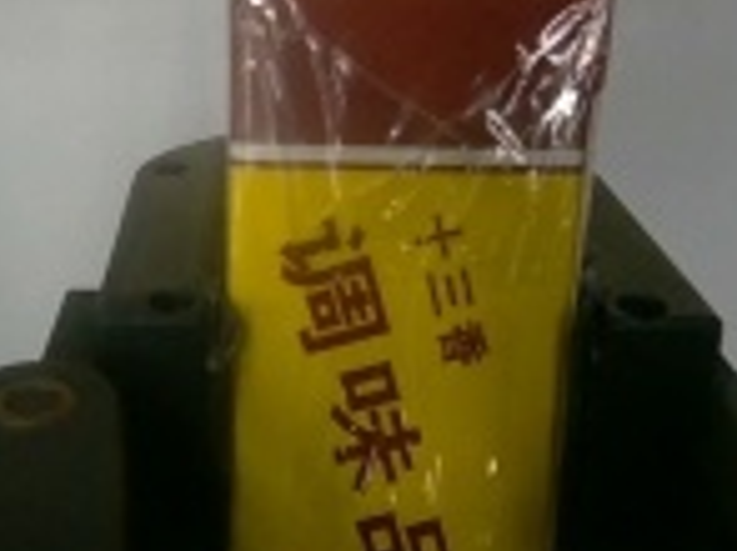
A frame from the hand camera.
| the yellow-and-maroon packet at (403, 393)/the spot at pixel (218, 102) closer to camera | The yellow-and-maroon packet at (403, 393) |
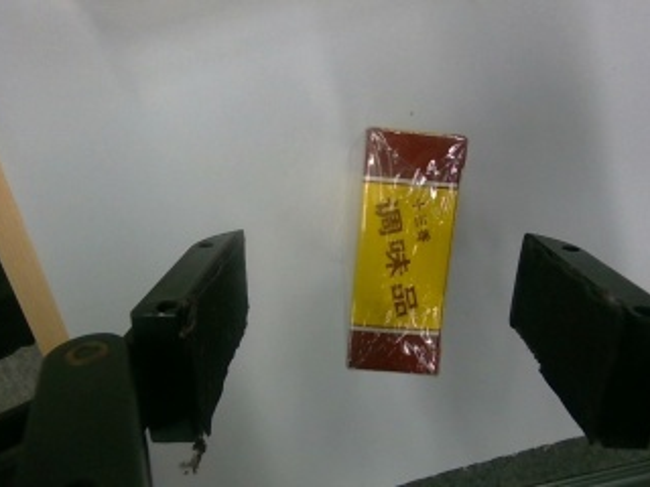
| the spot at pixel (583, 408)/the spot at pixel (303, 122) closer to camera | The spot at pixel (583, 408) |
